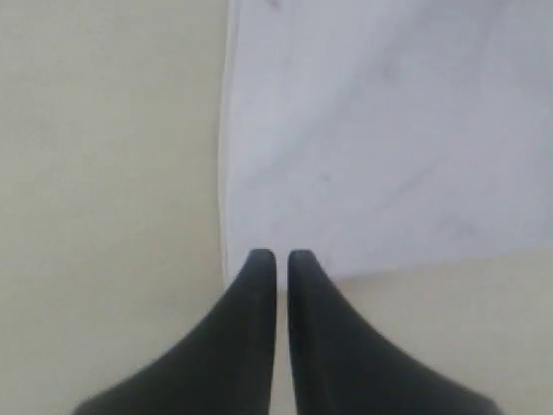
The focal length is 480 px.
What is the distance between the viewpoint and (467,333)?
0.655ft

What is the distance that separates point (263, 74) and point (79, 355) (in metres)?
0.117

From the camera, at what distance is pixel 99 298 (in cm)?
16.8

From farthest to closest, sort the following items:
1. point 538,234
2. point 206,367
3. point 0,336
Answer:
point 538,234 > point 0,336 > point 206,367

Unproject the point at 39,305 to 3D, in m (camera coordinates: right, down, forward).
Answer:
(-0.077, 0.032, 0.163)

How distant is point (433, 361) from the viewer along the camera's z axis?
0.642 feet

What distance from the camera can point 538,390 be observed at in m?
0.207

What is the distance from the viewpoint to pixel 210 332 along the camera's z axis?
81mm

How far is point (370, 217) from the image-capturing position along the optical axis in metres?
0.191

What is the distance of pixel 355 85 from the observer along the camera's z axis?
0.617ft

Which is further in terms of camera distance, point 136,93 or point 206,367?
point 136,93

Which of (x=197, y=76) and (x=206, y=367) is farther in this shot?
(x=197, y=76)

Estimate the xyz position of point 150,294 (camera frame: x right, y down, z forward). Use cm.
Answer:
(-4.4, 3.1, 17.3)

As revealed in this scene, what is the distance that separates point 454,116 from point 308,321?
143mm

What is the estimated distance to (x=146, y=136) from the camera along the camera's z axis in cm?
17.2

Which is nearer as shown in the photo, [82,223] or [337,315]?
[337,315]

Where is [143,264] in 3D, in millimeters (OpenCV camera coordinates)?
(-46, 20, 172)

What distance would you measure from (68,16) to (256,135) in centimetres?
7.4

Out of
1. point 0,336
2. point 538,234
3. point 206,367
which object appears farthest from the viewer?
point 538,234

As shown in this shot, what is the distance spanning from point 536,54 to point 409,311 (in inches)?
4.80

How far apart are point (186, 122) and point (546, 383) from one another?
18.4 cm

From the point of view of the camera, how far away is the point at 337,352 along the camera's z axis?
0.076 m

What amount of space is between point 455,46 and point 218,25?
0.096m
